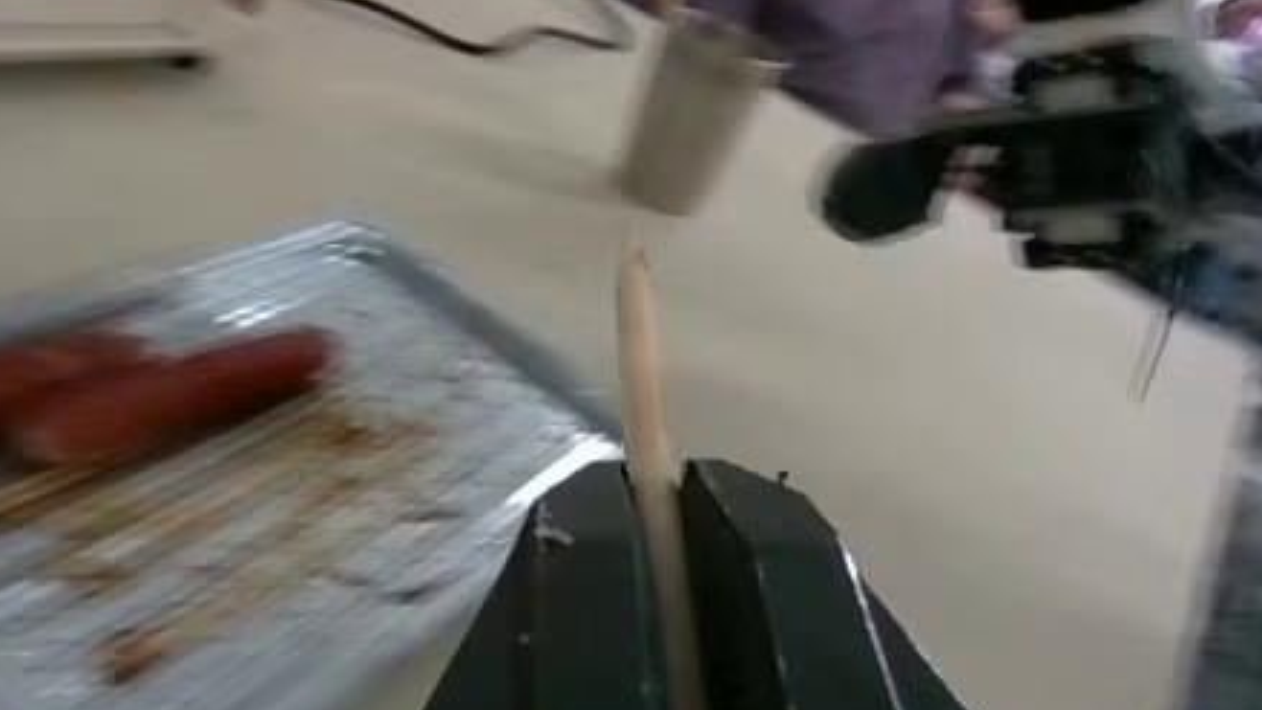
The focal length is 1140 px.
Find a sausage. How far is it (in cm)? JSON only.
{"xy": [119, 418], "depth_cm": 26.5}
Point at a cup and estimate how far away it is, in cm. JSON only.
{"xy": [711, 67], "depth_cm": 50.9}
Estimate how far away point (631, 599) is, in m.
0.073
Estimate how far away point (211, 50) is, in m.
0.432
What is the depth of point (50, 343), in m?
0.270
